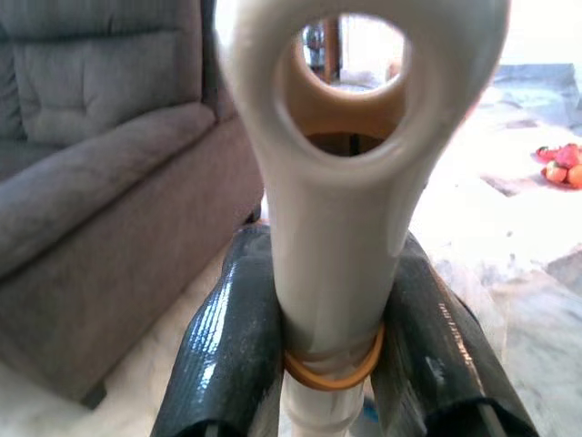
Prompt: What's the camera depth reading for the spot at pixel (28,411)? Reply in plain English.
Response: Around 895 mm.

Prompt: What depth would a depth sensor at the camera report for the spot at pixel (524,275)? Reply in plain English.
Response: Roughly 1046 mm.

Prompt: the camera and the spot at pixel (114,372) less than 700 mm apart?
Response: No

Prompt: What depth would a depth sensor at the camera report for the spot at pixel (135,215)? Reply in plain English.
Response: Around 830 mm.

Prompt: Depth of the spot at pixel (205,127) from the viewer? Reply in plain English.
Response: 962 mm.

